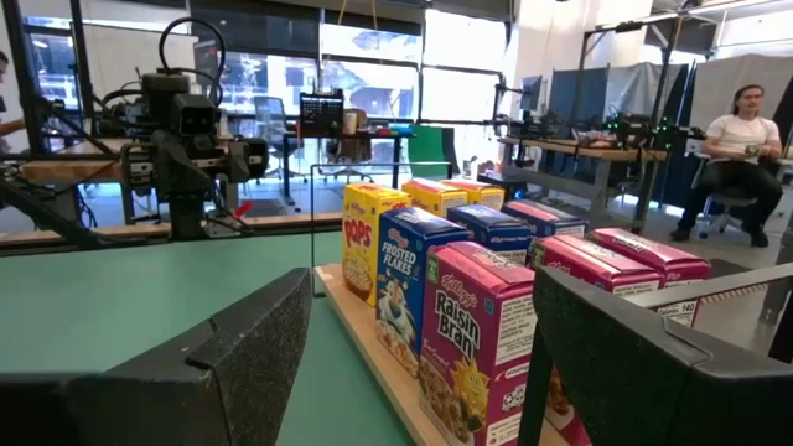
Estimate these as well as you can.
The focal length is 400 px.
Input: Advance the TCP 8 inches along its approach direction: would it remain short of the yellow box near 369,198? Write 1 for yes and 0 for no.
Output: 1
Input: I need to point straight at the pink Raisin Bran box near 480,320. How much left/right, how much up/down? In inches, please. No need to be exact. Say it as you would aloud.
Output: One inch to the right, then three inches down.
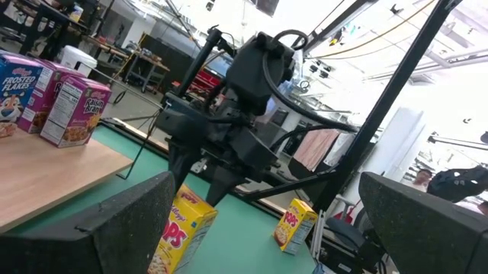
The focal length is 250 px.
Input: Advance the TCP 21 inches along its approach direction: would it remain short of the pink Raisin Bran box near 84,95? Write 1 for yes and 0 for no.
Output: 0
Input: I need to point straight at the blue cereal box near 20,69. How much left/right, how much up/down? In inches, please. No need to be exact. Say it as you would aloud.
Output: Thirteen inches to the left, then one inch up.
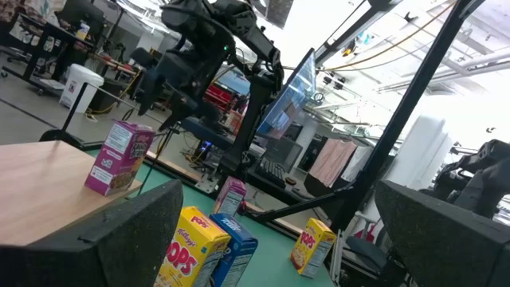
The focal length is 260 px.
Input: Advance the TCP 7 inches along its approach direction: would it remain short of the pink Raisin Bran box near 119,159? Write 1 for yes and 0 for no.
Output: 1
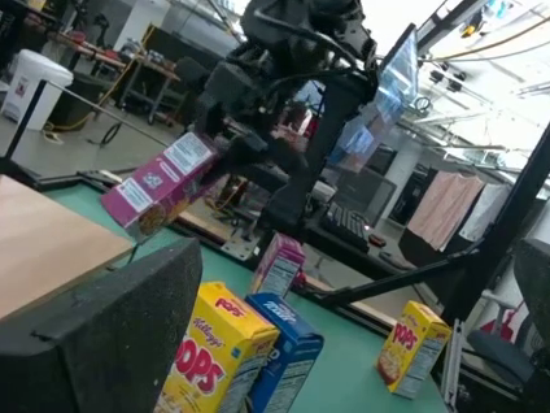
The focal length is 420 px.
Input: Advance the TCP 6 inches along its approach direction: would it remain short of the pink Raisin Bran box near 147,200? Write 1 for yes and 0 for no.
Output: 1
